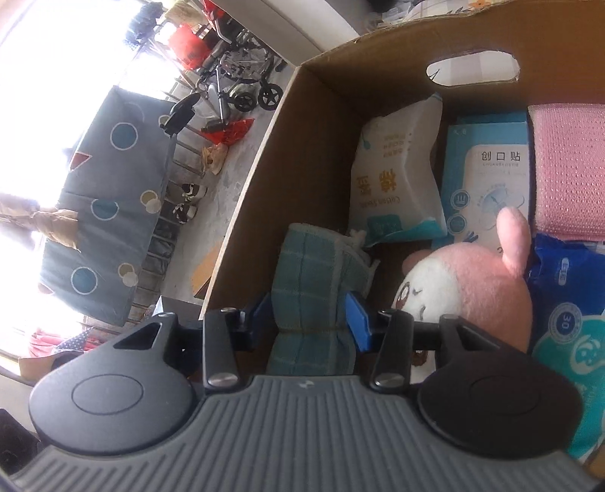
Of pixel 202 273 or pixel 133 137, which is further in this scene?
pixel 133 137

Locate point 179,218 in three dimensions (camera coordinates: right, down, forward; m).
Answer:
(-1.039, -0.096, 2.137)

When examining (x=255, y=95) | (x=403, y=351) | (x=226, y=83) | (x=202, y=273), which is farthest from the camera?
(x=255, y=95)

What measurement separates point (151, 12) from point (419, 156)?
2253 millimetres

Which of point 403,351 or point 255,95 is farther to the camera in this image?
point 255,95

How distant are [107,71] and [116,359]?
2.56 metres

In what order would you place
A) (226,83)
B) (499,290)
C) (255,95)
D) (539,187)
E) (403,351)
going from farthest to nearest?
(255,95) > (226,83) > (539,187) > (499,290) > (403,351)

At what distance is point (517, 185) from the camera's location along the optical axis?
0.16 m

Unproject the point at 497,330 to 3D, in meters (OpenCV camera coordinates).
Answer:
(0.094, 0.049, 0.108)

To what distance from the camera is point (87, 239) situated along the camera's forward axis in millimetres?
1704

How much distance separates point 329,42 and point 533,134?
144.0 centimetres

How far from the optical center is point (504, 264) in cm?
12.0

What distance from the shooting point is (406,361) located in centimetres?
6.2

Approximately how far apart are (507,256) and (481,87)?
5.83 inches

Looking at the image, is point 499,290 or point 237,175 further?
point 237,175

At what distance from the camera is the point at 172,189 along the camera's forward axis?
2.12 meters

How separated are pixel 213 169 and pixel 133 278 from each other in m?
1.13

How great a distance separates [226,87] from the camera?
161.3 centimetres

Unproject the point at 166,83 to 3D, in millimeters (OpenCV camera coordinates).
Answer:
(-1143, -1201, 1881)

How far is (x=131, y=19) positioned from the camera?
1310 mm

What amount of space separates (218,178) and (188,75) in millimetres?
901

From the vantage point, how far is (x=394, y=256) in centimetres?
21.9

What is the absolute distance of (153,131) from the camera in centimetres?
188.6
